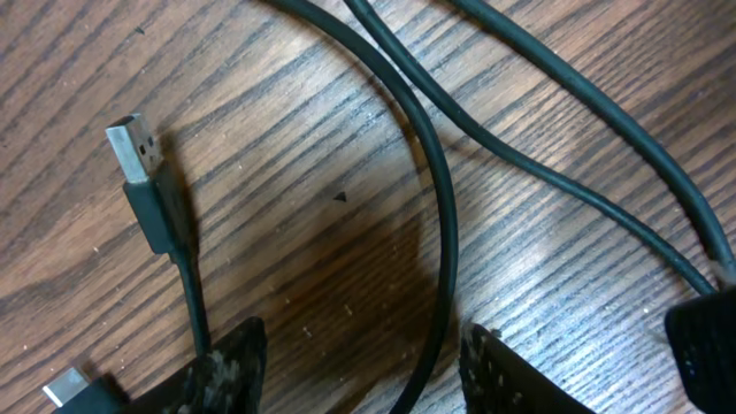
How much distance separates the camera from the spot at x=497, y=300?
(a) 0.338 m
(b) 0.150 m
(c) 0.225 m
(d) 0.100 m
(d)
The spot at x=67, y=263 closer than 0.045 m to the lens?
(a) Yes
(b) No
(b)
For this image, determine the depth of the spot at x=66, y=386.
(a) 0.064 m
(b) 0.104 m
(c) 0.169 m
(b)
